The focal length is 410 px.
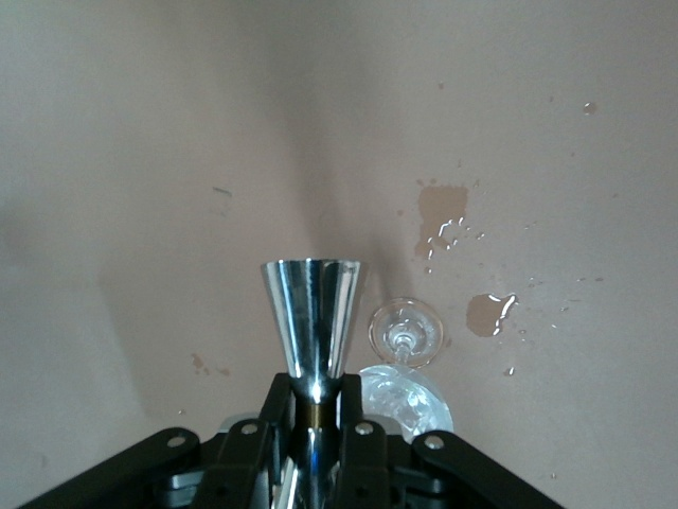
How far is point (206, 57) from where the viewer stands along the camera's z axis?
0.355m

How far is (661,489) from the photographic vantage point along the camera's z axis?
361mm

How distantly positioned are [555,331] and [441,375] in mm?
107

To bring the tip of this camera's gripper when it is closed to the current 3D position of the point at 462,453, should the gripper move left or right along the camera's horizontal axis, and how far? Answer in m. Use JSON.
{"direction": "right", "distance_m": 0.042}

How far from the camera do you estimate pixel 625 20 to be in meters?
0.283

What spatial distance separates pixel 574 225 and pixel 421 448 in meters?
0.280

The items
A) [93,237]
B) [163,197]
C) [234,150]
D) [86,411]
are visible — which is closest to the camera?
[234,150]

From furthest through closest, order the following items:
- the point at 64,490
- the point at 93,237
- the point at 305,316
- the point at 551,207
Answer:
the point at 93,237 > the point at 551,207 > the point at 305,316 > the point at 64,490

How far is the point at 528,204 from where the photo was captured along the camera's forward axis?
32.7 cm

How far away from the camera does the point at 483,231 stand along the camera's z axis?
1.115ft

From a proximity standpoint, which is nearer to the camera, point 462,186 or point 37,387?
point 462,186

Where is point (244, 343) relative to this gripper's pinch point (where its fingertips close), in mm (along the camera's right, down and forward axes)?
(-90, 24, 256)

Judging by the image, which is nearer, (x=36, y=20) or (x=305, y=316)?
(x=305, y=316)

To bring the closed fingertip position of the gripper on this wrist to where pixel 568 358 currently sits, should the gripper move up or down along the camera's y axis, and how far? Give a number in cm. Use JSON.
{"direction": "down", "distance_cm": 2.4}

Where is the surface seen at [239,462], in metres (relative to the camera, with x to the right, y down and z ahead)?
(-0.024, 0.048, 0.097)

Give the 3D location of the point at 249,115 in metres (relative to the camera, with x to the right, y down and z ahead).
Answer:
(-0.082, -0.126, 0.359)

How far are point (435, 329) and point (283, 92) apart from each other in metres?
0.246

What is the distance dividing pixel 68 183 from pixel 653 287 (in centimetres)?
54.5

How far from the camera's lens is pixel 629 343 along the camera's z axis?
336mm

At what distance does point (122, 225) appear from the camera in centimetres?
41.6

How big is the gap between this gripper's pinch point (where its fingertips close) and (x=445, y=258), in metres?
0.222

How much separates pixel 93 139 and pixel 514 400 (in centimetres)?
47.0

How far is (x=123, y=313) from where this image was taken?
444 mm

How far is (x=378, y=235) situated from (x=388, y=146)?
7.6 cm

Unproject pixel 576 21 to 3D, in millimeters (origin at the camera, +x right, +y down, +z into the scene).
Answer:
(167, -169, 289)

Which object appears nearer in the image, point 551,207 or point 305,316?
point 305,316

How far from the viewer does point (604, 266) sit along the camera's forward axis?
326 mm
